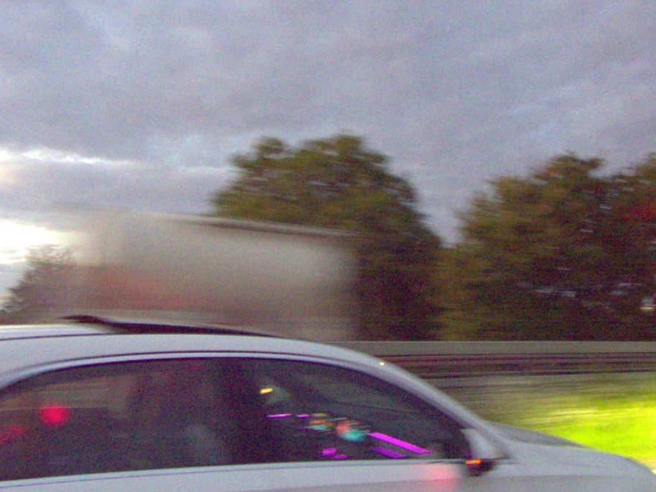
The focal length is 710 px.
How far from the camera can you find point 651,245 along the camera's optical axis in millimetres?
35652

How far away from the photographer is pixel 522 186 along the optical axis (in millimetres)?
27205

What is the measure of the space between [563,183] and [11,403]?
102 ft

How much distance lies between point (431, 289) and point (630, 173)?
1286 centimetres

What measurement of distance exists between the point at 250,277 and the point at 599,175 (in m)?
20.6

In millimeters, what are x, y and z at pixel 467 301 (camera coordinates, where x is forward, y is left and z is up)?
(28138, -5493, -2147)

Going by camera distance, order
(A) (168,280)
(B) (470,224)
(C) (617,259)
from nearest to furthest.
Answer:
(A) (168,280), (B) (470,224), (C) (617,259)

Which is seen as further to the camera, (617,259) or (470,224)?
(617,259)

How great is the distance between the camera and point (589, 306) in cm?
3085

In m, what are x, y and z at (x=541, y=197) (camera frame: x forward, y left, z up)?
(27.57, -8.16, 1.73)

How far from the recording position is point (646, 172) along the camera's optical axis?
113 feet

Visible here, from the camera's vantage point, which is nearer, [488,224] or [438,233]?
[488,224]

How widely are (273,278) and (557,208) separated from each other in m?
17.6

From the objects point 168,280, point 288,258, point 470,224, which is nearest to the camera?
point 168,280

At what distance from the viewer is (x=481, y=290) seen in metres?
27.3

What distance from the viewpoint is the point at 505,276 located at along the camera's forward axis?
2752 centimetres

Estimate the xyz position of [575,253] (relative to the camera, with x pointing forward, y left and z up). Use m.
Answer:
(27.68, -9.58, -0.32)

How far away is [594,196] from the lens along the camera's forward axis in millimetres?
31623

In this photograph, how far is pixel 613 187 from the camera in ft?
100

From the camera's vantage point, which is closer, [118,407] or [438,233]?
[118,407]

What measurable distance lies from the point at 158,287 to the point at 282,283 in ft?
8.85

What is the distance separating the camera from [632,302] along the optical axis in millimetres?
32052

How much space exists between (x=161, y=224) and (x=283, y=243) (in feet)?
9.20
